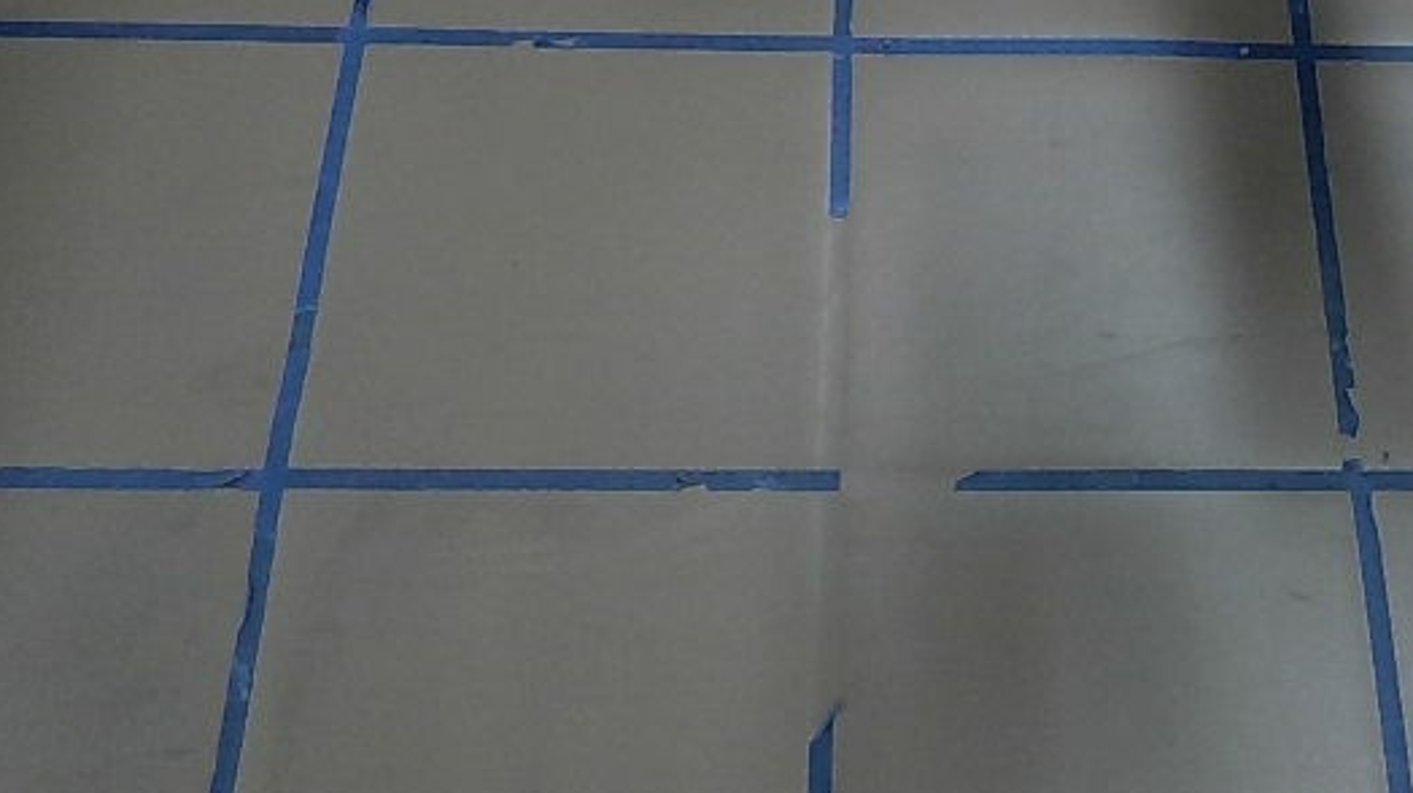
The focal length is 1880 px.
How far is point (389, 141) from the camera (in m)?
0.935
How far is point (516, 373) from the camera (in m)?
0.872
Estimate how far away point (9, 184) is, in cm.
90.6
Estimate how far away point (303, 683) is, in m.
0.798
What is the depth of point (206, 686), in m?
0.794
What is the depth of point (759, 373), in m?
0.874
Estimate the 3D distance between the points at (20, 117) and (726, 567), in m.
0.427
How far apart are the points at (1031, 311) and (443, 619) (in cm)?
30.0
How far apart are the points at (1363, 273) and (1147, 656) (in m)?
0.222
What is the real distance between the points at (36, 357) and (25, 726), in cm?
17.3
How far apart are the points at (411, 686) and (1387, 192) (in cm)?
51.3
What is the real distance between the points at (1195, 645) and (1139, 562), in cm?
4.4
